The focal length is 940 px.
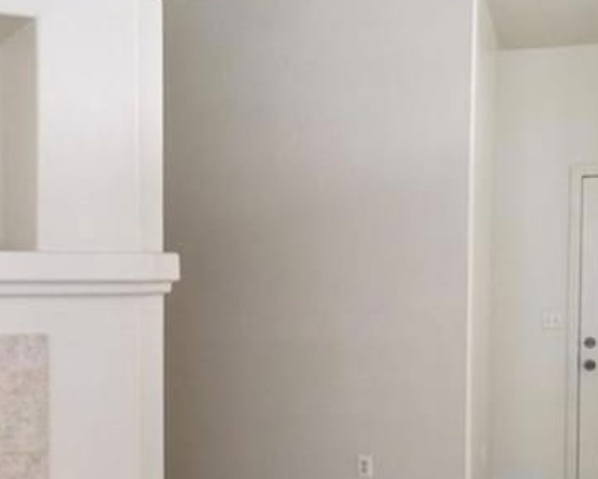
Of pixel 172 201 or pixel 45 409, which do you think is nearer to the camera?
pixel 45 409

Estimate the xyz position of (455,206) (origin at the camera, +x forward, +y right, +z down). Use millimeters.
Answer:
(4713, 762, -158)

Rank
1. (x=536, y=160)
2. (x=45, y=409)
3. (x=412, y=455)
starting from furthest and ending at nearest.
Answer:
(x=536, y=160)
(x=412, y=455)
(x=45, y=409)

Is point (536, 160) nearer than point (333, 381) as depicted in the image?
No

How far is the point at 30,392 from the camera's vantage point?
319cm

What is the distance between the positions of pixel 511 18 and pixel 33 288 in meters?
3.26

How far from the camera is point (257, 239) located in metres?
5.01

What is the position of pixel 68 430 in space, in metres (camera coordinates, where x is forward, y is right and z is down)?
(3.25, -0.81, 0.67)

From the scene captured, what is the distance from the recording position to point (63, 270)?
3185mm

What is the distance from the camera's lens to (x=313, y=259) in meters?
4.92

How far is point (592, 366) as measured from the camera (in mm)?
5670

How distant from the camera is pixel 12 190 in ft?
11.2

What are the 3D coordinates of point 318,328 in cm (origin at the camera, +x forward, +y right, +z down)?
(490, 10, 46)

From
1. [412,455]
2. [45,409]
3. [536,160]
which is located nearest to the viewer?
[45,409]

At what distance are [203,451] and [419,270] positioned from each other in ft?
5.04

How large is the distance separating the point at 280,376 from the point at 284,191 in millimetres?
971

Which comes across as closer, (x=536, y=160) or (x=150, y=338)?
(x=150, y=338)

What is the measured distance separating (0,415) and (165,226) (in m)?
2.16

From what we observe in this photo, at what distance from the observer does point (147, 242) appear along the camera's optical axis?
3.46m

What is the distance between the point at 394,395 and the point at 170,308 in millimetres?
1313

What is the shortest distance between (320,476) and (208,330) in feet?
3.22

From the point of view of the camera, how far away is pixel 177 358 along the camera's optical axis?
514 cm

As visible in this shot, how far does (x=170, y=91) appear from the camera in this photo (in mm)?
5205
